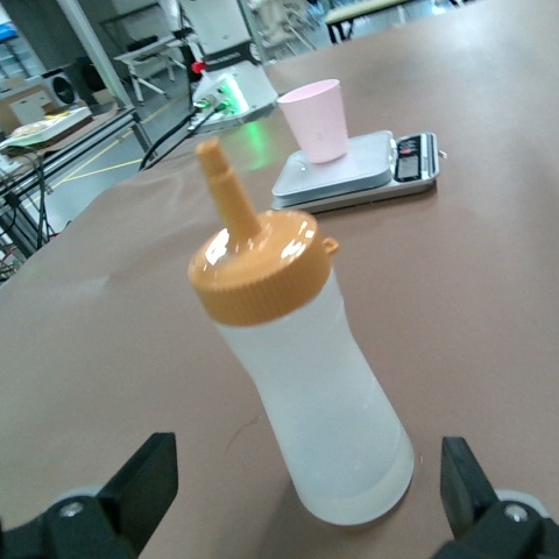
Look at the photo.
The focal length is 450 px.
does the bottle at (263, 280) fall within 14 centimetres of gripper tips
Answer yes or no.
yes
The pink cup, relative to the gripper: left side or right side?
left
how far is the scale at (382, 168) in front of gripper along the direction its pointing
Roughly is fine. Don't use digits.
thirty-six centimetres
